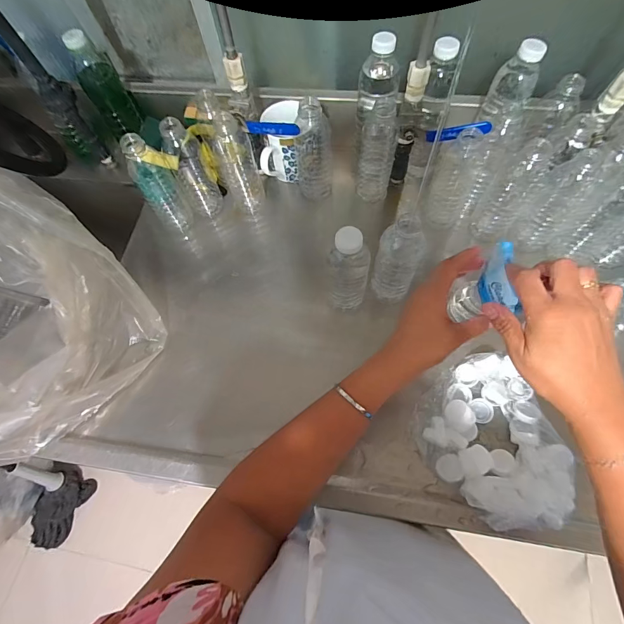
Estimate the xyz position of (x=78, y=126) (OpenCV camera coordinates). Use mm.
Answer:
(-422, -335, 653)

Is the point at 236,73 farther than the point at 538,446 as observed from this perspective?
Yes

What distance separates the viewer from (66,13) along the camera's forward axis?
568 millimetres

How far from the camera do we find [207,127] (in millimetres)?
580

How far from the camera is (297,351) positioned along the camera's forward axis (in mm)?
587

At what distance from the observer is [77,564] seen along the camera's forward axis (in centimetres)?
129.5

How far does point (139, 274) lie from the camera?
0.630 metres

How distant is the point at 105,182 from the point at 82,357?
45.8cm

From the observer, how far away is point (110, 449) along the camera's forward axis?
507mm

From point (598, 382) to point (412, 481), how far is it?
0.252 meters

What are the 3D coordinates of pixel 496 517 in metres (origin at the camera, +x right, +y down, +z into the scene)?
(0.214, 0.239, 0.421)

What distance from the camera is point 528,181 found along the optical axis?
531 millimetres

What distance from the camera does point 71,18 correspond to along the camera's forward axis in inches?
22.79

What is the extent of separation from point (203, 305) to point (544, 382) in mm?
468

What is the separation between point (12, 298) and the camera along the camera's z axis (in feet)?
2.462

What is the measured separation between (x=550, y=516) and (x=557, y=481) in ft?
0.133

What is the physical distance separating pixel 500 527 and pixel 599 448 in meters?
0.204

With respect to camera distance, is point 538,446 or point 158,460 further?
point 158,460

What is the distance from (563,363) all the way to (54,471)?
1568 millimetres

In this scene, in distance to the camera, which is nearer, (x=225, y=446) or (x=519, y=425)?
(x=519, y=425)

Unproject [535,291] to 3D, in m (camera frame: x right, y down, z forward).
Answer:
(0.195, -0.018, 0.316)

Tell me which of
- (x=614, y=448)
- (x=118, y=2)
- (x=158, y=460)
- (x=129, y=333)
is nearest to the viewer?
(x=614, y=448)

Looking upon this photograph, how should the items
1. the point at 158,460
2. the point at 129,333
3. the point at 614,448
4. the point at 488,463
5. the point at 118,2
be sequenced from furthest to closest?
1. the point at 118,2
2. the point at 129,333
3. the point at 158,460
4. the point at 488,463
5. the point at 614,448
